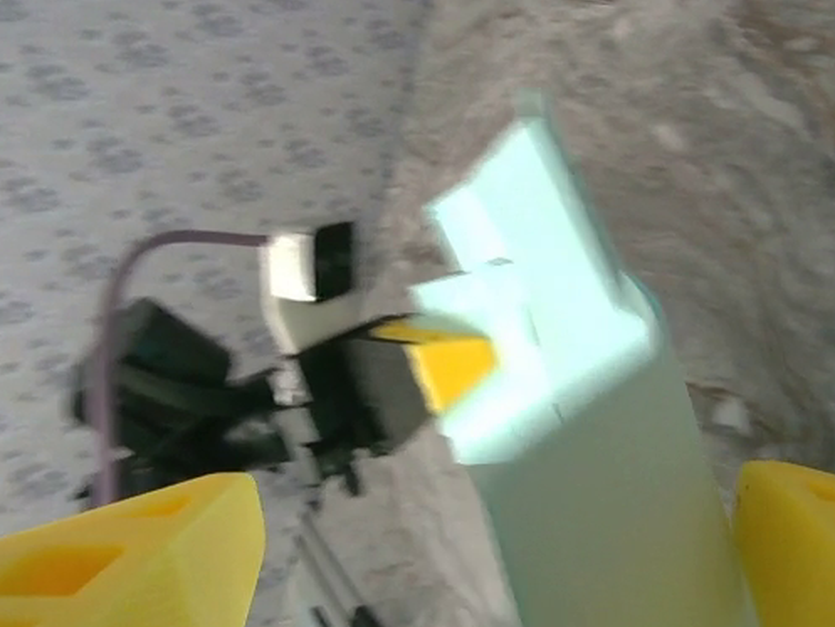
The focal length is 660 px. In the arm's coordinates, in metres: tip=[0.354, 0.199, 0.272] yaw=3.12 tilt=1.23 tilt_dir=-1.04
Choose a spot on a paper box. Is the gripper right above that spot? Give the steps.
Paper box: at (555, 348)
Spot straight below the gripper: right of the image
Error right in the image: about -0.124 m
Error up in the image: about 0.082 m
Image right, in the arm's axes = (cos(yaw), sin(yaw)) = (cos(3.12), sin(3.12)) = (-1.000, 0.022)
Image up, in the arm's axes = (-sin(yaw), cos(yaw)) = (-0.022, -1.000)
Move = error right * image right + error up * image up = -0.124 * (-1.000, 0.022) + 0.082 * (-0.022, -1.000) = (0.122, -0.085) m
Goal = tip + move = (0.354, 0.199) + (0.122, -0.085) = (0.476, 0.114) m
Length of the move = sqrt(0.122^2 + (-0.085)^2) = 0.149 m
Lined up (within 0.02 m)? 0.149 >= 0.02, so no
